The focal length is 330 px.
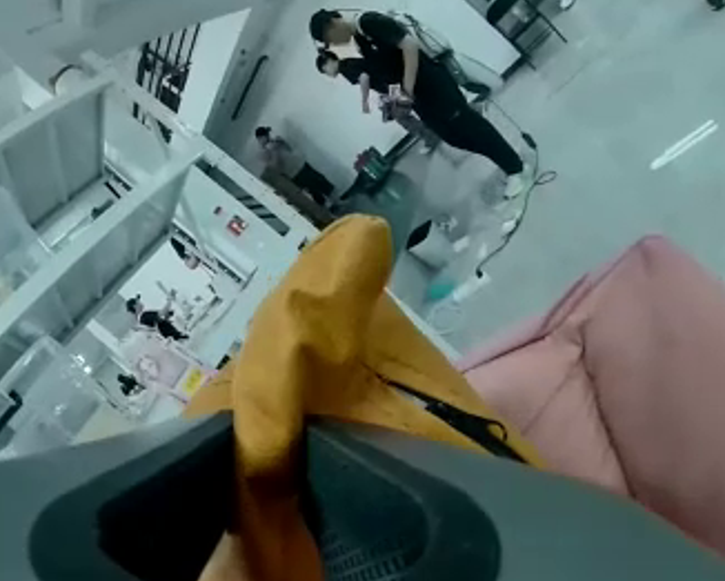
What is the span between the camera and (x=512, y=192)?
84.61 inches

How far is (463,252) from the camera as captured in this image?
2.204 metres

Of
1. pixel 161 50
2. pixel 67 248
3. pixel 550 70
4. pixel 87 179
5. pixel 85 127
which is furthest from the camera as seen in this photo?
pixel 161 50

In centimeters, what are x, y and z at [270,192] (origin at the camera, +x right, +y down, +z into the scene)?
(-28.7, -31.3, 101.1)

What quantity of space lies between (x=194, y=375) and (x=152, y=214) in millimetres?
612

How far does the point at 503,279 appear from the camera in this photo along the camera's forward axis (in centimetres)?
177.9

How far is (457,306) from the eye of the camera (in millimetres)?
1930

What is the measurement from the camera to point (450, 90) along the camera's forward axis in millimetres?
1823

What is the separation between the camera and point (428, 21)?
10.651ft

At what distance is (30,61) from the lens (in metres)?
0.902

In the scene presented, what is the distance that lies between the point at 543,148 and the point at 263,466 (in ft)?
8.783

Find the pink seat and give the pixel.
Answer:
(694, 408)

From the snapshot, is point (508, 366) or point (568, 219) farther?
point (568, 219)

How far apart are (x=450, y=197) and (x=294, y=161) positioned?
2.645m

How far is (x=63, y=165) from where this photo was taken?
0.872 metres

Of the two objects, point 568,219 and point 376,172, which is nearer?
point 568,219

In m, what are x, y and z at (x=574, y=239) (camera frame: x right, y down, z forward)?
(1.020, -0.217, 1.550)

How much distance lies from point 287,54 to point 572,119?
11.477ft
